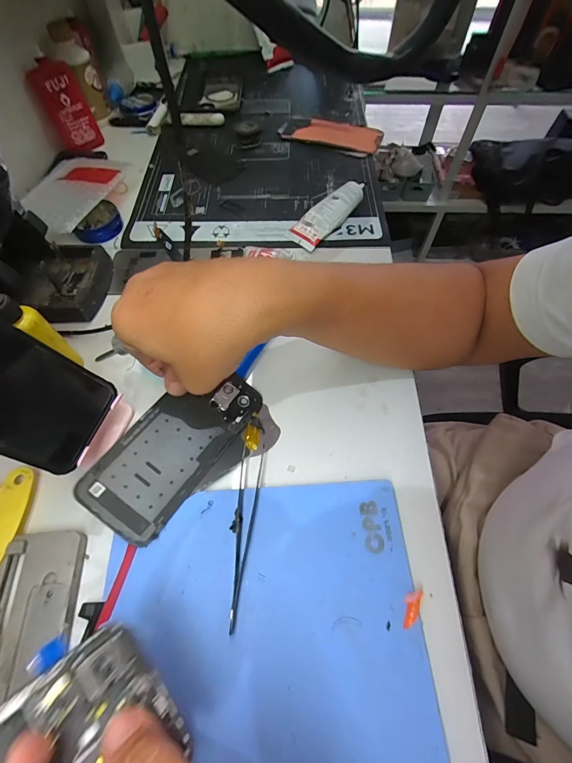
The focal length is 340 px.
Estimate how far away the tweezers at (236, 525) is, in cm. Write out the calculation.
Opposite edges: (258, 414), (229, 636)
True size across the view ≈ 17.6 cm
Size in pixels = √((258 - 229)² + (636 - 414)²) = 224 px
Distance from the camera = focal length · true size / size in pixels = 340 · 17.6 / 224 = 26.7 cm
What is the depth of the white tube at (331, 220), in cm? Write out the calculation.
Opposite edges: (296, 243), (362, 183)
True size across the view ≈ 11.3 cm
Size in pixels = √((362 - 296)² + (243 - 183)²) = 89 px
Distance from the camera = focal length · true size / size in pixels = 340 · 11.3 / 89 = 43.2 cm
